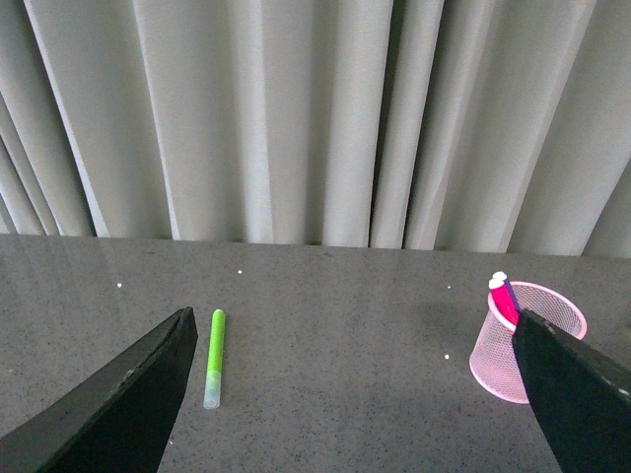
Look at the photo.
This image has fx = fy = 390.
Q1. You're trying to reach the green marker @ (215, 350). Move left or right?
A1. Confirmed: left.

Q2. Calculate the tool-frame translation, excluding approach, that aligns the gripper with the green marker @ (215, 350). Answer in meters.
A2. Go 0.121 meters to the left and 0.256 meters down.

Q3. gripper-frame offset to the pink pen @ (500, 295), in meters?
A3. The TCP reaches the pink pen @ (500, 295) after a tool-frame translation of 0.181 meters to the right, 0.178 meters down and 0.242 meters forward.

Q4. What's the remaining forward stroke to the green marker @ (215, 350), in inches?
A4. The green marker @ (215, 350) is 9.6 inches ahead.

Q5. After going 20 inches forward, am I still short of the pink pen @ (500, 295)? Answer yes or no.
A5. no

